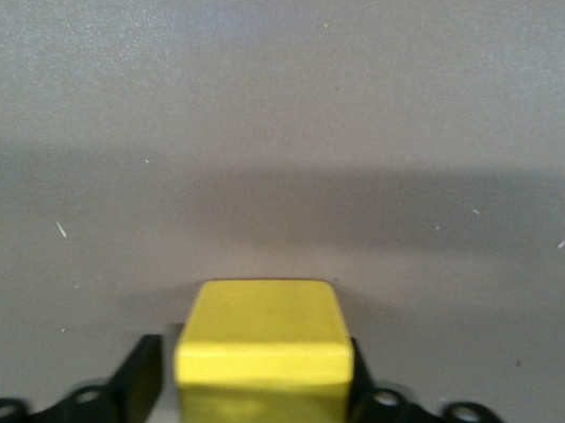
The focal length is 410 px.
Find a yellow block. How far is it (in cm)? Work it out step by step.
Location: (263, 354)
Opposite edges: (175, 369), (352, 369)
Span in pixels = 352 - 175 = 177 px
Real span ≈ 5.0 cm
Distance from the camera = focal length * real span / span in pixels = 410 * 5.0 / 177 = 11.6 cm
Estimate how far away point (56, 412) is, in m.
0.108
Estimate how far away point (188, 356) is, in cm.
11.4
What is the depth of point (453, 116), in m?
0.149
